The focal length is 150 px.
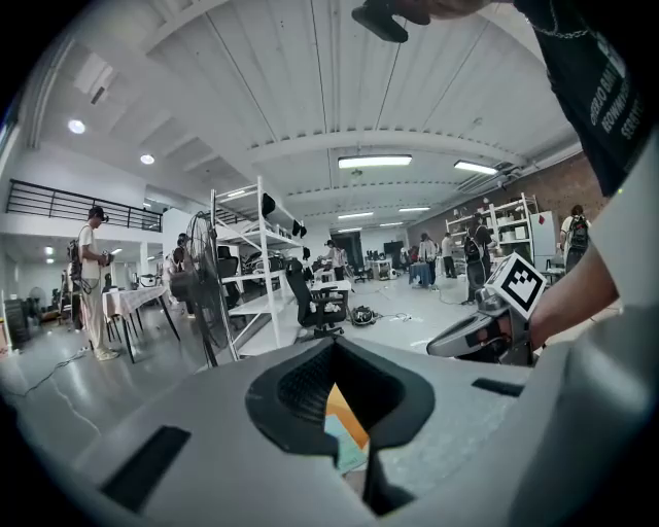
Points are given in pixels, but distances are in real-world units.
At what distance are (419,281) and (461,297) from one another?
1618 mm

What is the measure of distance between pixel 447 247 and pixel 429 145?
12.740ft

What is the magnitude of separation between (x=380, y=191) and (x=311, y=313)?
3975 millimetres

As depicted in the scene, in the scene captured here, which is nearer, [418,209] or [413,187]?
[413,187]

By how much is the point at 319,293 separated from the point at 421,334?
1.559 meters

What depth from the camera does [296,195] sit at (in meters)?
3.959

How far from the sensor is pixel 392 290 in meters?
4.168

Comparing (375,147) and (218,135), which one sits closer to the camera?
(218,135)

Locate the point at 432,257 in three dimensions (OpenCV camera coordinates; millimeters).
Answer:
(2798, -137, 3834)

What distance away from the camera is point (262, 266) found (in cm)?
169.7

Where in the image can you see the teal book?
(347, 446)

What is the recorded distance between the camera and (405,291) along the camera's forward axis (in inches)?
154.20

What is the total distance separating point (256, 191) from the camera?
1430 millimetres

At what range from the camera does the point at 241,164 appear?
1.966 metres

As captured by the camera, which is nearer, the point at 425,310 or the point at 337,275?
the point at 425,310

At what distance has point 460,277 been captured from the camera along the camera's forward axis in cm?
402.2

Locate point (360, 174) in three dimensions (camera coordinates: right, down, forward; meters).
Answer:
(0.532, -1.569, 2.523)

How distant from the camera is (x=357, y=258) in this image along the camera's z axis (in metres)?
5.643
